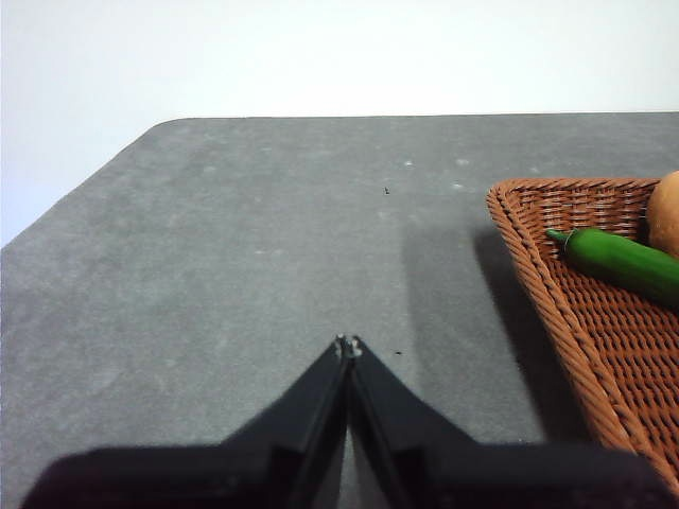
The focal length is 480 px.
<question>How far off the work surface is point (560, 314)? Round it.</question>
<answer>0.06m</answer>
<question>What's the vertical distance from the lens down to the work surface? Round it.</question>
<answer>0.21m</answer>
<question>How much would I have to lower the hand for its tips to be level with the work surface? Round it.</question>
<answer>0.12m</answer>
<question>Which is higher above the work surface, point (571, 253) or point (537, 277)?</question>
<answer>point (537, 277)</answer>
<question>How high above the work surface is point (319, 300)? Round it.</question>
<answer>0.00m</answer>
